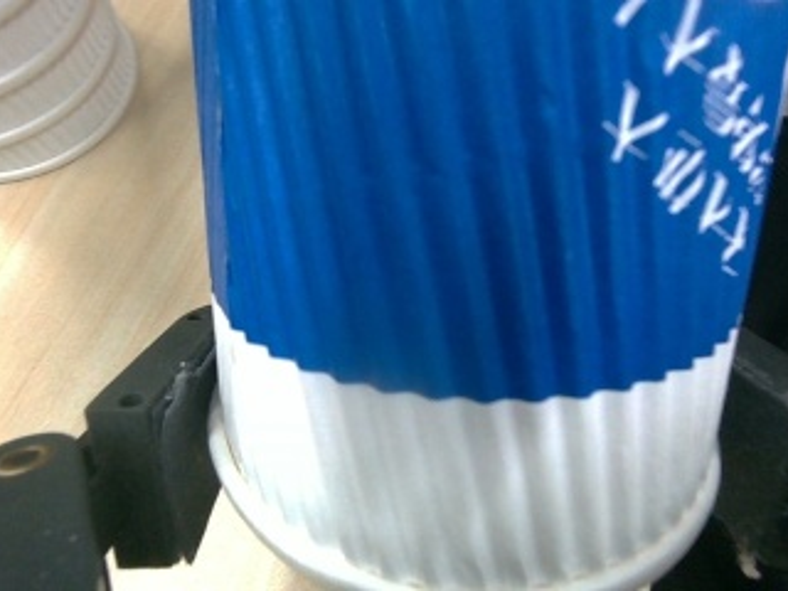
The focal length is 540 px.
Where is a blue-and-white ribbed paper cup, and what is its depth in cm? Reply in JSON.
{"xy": [486, 161], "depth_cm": 4.3}
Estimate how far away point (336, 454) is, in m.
0.056
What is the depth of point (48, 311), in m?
0.147
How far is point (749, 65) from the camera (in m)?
0.042
